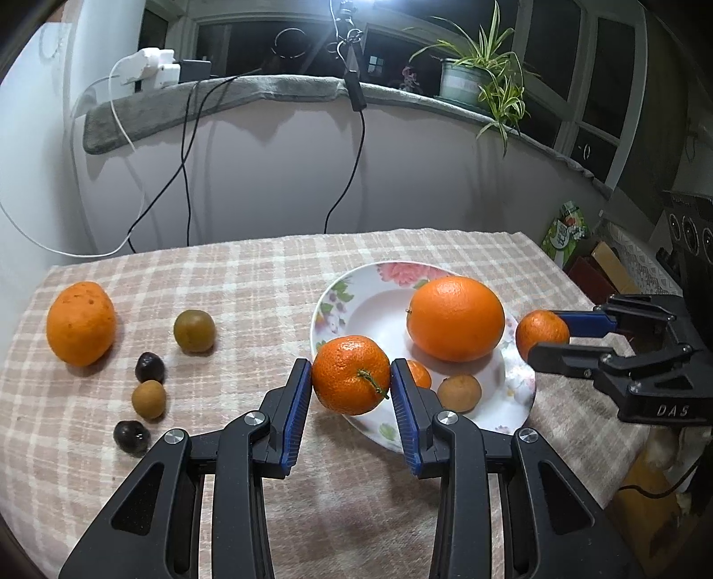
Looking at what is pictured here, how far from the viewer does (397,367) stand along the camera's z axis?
0.372 feet

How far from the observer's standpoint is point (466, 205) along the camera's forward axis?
1.836 ft

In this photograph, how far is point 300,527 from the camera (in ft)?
0.358

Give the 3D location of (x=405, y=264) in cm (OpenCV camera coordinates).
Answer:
(5.1, -2.9, 25.1)

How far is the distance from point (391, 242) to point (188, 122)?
0.349 m

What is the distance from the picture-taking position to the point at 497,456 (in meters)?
0.063

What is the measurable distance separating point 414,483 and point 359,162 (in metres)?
0.455

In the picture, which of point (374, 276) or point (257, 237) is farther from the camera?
point (257, 237)

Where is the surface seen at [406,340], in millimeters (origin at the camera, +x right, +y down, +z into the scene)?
(45, 36, 218)

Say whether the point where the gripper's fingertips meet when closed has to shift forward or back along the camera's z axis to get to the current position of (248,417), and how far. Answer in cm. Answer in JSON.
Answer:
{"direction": "back", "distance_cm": 5.3}

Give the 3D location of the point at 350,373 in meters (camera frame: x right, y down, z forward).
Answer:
(0.000, 0.032, 0.109)

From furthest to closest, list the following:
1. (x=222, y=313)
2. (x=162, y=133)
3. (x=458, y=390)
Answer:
(x=162, y=133)
(x=222, y=313)
(x=458, y=390)

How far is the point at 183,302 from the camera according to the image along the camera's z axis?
216 millimetres

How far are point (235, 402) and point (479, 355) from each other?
0.175 meters

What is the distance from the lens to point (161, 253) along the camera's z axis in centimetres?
25.8

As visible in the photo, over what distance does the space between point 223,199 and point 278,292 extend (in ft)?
0.869

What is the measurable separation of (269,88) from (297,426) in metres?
0.404

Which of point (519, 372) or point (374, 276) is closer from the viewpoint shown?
point (519, 372)

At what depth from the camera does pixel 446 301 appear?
0.580 ft

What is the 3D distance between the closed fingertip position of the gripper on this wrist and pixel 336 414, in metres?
0.060

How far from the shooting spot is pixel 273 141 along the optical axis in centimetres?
36.4

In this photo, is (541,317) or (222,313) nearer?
(541,317)

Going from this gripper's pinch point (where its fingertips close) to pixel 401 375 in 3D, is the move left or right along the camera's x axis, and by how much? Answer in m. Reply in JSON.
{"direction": "right", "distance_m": 0.020}

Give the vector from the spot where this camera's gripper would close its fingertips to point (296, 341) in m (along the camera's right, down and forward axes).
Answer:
(-0.043, 0.001, 0.080)

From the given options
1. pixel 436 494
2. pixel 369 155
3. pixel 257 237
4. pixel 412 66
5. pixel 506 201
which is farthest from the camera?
pixel 412 66

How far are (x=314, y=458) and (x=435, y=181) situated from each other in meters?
0.518

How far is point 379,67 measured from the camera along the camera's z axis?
2.765 ft
